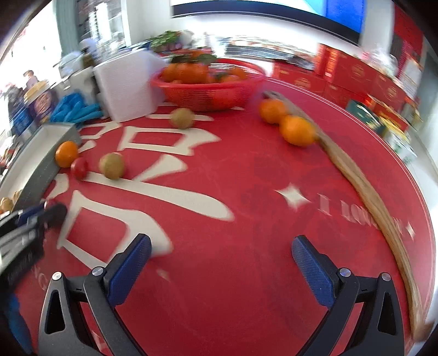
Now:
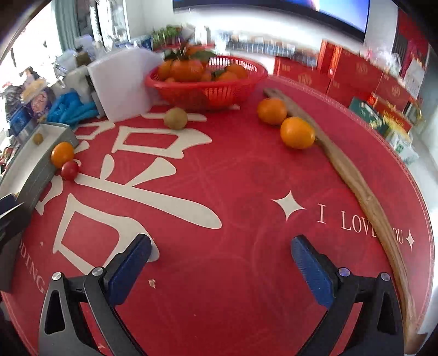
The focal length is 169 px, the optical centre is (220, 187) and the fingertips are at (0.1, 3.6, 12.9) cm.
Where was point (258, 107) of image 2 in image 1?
[259, 107]
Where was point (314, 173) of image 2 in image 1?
[314, 167]
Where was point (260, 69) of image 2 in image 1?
[259, 72]
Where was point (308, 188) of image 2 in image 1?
[309, 180]
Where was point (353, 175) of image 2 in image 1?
[351, 168]
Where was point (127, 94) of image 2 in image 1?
[134, 95]
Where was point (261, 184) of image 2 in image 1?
[265, 178]
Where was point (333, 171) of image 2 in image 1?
[332, 165]
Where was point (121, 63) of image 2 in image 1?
[127, 65]
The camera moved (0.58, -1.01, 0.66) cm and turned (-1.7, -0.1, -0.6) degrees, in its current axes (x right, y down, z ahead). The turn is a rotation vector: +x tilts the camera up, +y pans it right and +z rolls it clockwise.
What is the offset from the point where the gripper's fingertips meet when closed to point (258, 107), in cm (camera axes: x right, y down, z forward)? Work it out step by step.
Match in image 1: (259, 107)
Lens distortion: too large to triangulate
Estimated depth: about 18.0 cm
Right of the camera: about 4.4 cm
Down from the camera: about -9.4 cm
Offset = (right, down, depth) - fingertips = (4.4, -9.4, 18.0) - (0.1, 3.6, 12.9) = (4.3, -13.0, 5.1) cm
If I closed now, would that point be between the fingertips? no
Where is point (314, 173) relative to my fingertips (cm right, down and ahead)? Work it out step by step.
Match in image 1: (314, 167)
Lens distortion: large, but it has little effect on this depth
Without the rotation = (314, 167) rotated by (1.7, 0.1, 0.6) degrees = (315, 163)
Parallax in y = 163 - 173 = -10 px
Pixels from centre = 163 - 187 = -24 px
Depth = (focal length * move down - pixels from centre * move ahead) / parallax = (169 * (-1.01) - (-24) * 0.66) / (-10) = (-170.69 - (-15.84)) / (-10) = -154.85 / (-10) = 15.5 cm
Right of the camera: about 9.6 cm
Down from the camera: about -1.4 cm
Offset = (right, down, depth) - fingertips = (9.6, -1.4, 15.5) - (0.1, 3.6, 12.9) = (9.5, -5.0, 2.6) cm
If I closed now, would that point be between the fingertips? no
